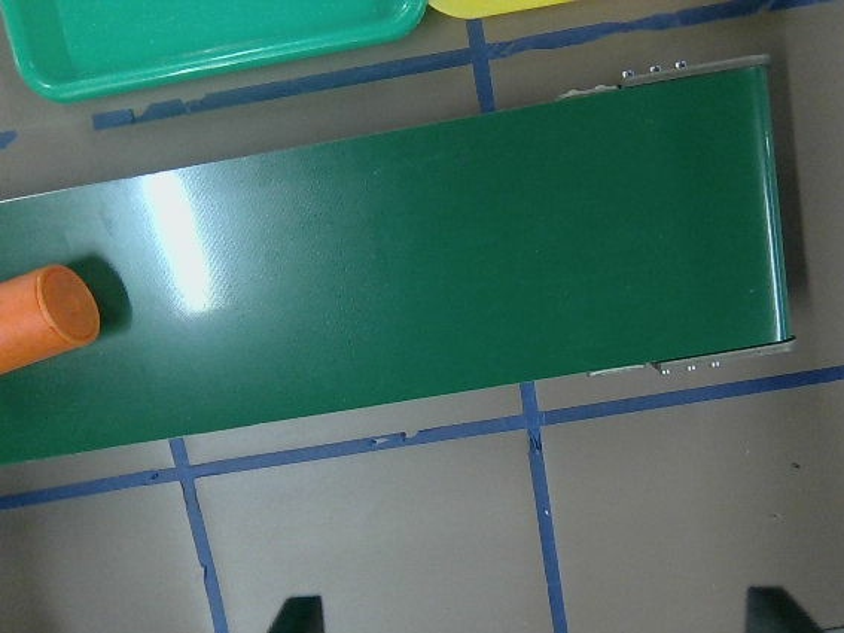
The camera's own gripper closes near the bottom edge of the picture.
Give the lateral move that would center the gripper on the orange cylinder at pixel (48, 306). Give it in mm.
241 mm to the left

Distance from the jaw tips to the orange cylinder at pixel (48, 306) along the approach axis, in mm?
about 212 mm

